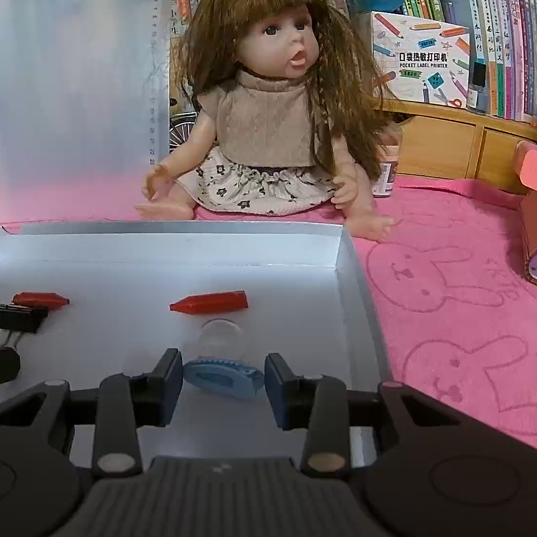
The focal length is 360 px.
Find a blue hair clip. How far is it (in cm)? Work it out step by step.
Position in the image: (228, 378)
Endpoints: (219, 393), (226, 360)
Apparent size = √((226 − 219)² + (393 − 360)²) = 34 px
Actual size ≈ 1.6 cm
Depth = focal length × actual size / apparent size = 360 × 1.6 / 34 = 16.9 cm
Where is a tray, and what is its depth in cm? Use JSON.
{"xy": [120, 273], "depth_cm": 24.7}
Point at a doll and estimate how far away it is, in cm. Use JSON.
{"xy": [279, 74], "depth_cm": 25.0}
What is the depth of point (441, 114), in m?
0.31
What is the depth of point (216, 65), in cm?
26.3
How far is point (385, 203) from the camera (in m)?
0.32
